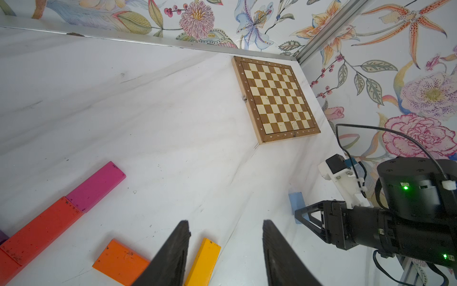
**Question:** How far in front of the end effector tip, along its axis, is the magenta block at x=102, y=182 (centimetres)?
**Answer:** 10.6 cm.

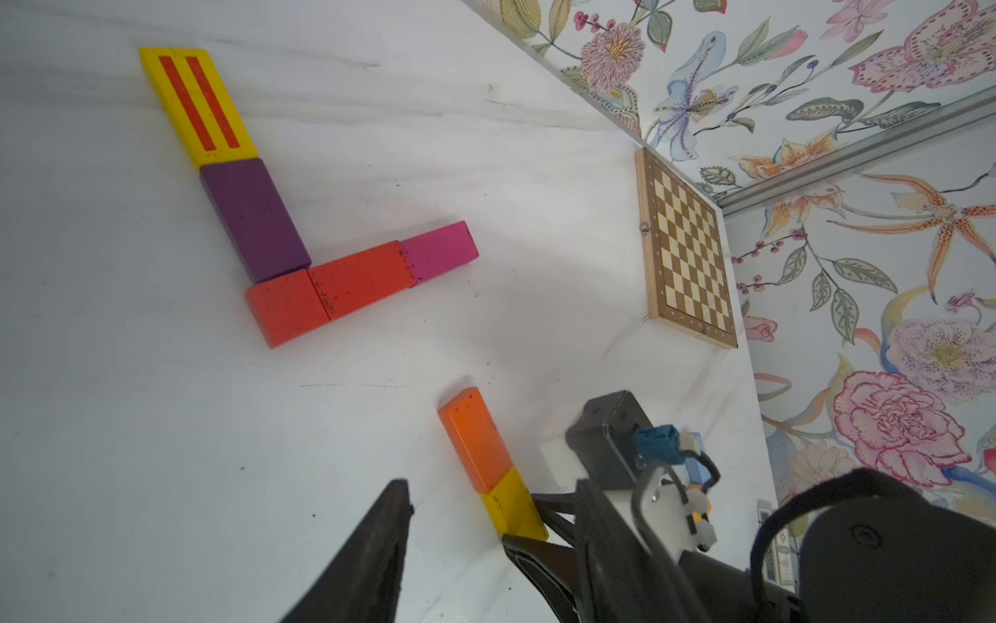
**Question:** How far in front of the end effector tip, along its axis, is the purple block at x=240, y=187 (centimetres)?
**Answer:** 12.4 cm.

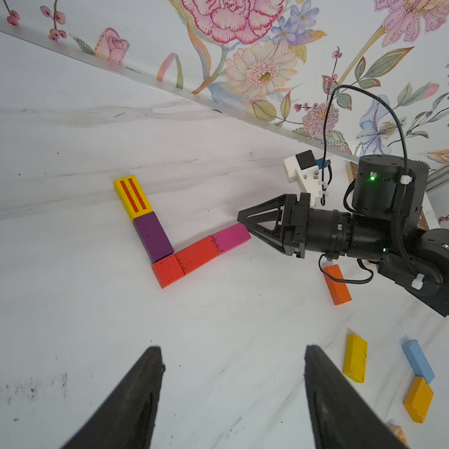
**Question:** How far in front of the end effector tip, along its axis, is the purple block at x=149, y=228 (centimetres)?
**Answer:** 22.5 cm.

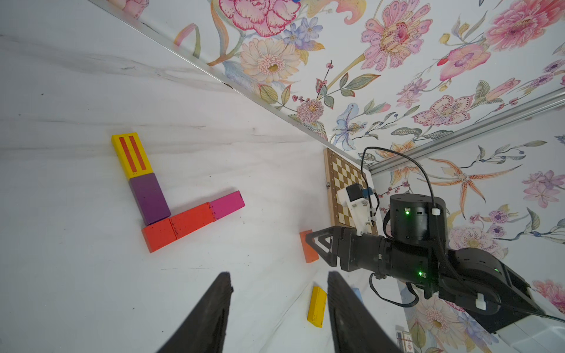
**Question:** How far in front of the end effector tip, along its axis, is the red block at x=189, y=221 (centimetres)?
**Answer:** 15.6 cm.

